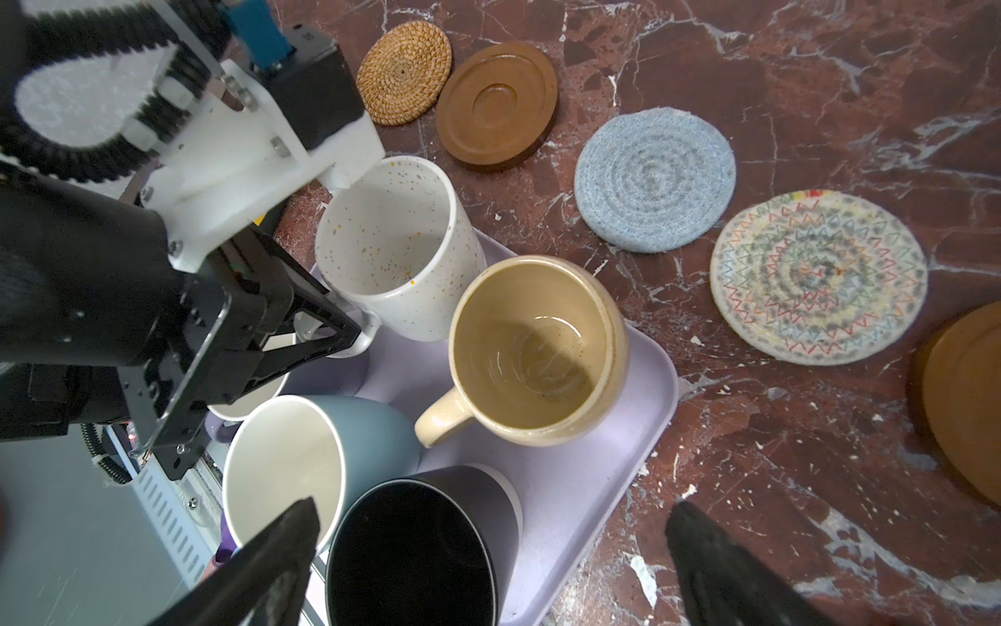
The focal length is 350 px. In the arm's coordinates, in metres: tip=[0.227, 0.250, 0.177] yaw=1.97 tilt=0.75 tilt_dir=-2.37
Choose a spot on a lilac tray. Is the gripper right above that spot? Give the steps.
Lilac tray: pixel (571, 481)
Going straight down, the gripper lands at: (560, 443)
Gap right in the image ≈ 0.006 m
Gap up in the image ≈ -0.023 m
Image right, in the arm's axes = (cos(yaw), sin(yaw)) = (cos(1.97), sin(1.97)) = (-0.389, 0.921)
Image up, in the arm's axes = (-sin(yaw), cos(yaw)) = (-0.921, -0.389)
Move = gap right * image right + gap up * image up = 0.006 * (-0.389, 0.921) + (-0.023) * (-0.921, -0.389) = (0.019, 0.014) m
New position = tip + move = (0.227, 0.250) + (0.019, 0.014) = (0.246, 0.264) m
Distance to move = sqrt(0.019^2 + 0.014^2) = 0.024 m
Lined up (within 0.02 m)? 0.024 >= 0.02, so no
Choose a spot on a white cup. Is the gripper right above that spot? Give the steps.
White cup: pixel (401, 259)
Going straight down, the gripper lands at: (560, 443)
Gap right in the image ≈ -0.111 m
Gap up in the image ≈ 0.129 m
Image right, in the arm's axes = (cos(yaw), sin(yaw)) = (cos(1.97), sin(1.97)) = (-0.389, 0.921)
Image up, in the arm's axes = (-sin(yaw), cos(yaw)) = (-0.921, -0.389)
Move = gap right * image right + gap up * image up = -0.111 * (-0.389, 0.921) + 0.129 * (-0.921, -0.389) = (-0.076, -0.152) m
New position = tip + move = (0.227, 0.250) + (-0.076, -0.152) = (0.151, 0.098) m
Distance to move = sqrt((-0.076)^2 + (-0.152)^2) = 0.170 m
Lined up (within 0.02 m)? 0.170 >= 0.02, so no
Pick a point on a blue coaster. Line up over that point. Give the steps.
Blue coaster: pixel (655, 179)
Going straight down, the gripper lands at: (560, 443)
Gap right in the image ≈ 0.079 m
Gap up in the image ≈ 0.174 m
Image right, in the arm's axes = (cos(yaw), sin(yaw)) = (cos(1.97), sin(1.97)) = (-0.389, 0.921)
Image up, in the arm's axes = (-sin(yaw), cos(yaw)) = (-0.921, -0.389)
Move = gap right * image right + gap up * image up = 0.079 * (-0.389, 0.921) + 0.174 * (-0.921, -0.389) = (-0.191, 0.005) m
New position = tip + move = (0.227, 0.250) + (-0.191, 0.005) = (0.036, 0.255) m
Distance to move = sqrt((-0.191)^2 + 0.005^2) = 0.191 m
Lined up to begin with (within 0.02 m)? 0.191 >= 0.02, so no
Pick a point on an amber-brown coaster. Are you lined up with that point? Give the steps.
Amber-brown coaster: pixel (498, 94)
Going straight down, the gripper lands at: (560, 443)
Gap right in the image ≈ -0.038 m
Gap up in the image ≈ 0.273 m
Image right, in the arm's axes = (cos(yaw), sin(yaw)) = (cos(1.97), sin(1.97)) = (-0.389, 0.921)
Image up, in the arm's axes = (-sin(yaw), cos(yaw)) = (-0.921, -0.389)
Move = gap right * image right + gap up * image up = -0.038 * (-0.389, 0.921) + 0.273 * (-0.921, -0.389) = (-0.237, -0.141) m
New position = tip + move = (0.227, 0.250) + (-0.237, -0.141) = (-0.010, 0.109) m
Distance to move = sqrt((-0.237)^2 + (-0.141)^2) = 0.276 m
Lined up (within 0.02 m)? 0.276 >= 0.02, so no
